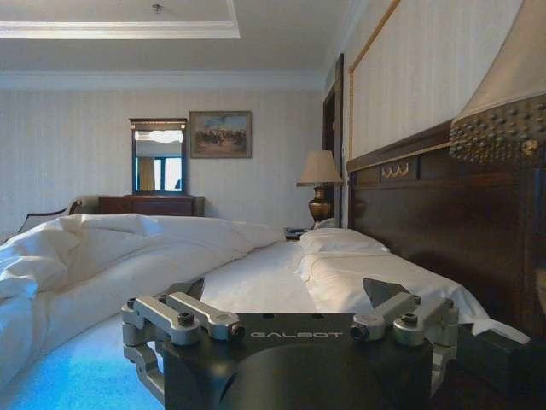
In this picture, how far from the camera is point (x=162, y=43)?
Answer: Around 345 cm.
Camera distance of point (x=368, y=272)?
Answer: Around 109 cm.
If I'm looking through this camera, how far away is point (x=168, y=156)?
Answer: Around 432 cm.
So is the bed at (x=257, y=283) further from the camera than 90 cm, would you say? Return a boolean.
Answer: True
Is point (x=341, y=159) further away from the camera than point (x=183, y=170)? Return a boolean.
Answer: False
